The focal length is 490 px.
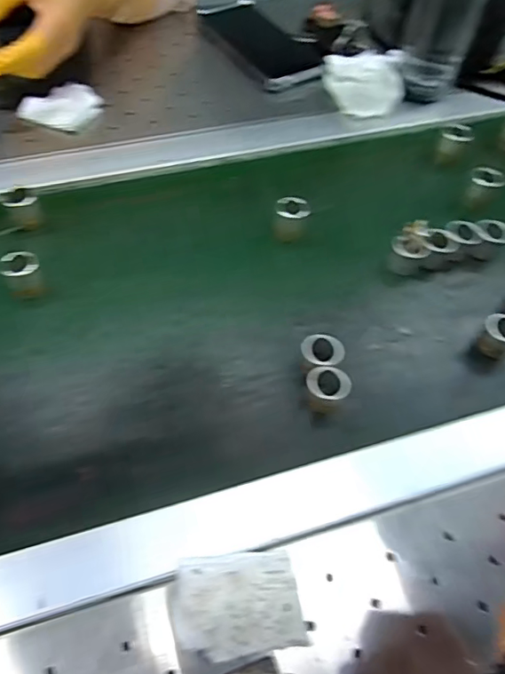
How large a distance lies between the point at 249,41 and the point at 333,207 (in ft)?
0.859

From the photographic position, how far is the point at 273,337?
0.373 m

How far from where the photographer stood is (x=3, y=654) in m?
0.243

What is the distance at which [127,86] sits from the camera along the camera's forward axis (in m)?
0.516

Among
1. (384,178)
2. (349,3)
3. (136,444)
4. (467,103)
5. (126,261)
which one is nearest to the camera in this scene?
(136,444)

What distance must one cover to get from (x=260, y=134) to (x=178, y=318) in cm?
23.1

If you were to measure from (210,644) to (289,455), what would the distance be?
0.123m

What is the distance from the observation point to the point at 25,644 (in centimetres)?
24.6

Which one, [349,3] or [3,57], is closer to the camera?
[3,57]

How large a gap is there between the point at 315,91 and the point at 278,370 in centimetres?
33.4

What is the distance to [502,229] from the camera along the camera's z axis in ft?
1.380

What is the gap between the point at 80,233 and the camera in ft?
1.347

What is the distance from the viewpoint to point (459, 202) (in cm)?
46.9

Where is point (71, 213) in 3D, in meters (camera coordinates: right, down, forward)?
(-0.155, -0.104, 0.416)

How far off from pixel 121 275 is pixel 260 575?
252 millimetres

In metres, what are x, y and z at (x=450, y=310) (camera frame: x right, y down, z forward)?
(0.153, -0.020, 0.398)

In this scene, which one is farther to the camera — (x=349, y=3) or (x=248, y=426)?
(x=349, y=3)

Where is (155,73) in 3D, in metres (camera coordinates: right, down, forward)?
(-0.104, -0.279, 0.534)

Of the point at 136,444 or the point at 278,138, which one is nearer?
the point at 136,444

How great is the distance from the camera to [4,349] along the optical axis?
34.4 cm

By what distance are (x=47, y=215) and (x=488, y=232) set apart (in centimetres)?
36.5

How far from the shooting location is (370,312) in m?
0.390

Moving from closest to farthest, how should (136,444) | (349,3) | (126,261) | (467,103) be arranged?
(136,444), (126,261), (467,103), (349,3)
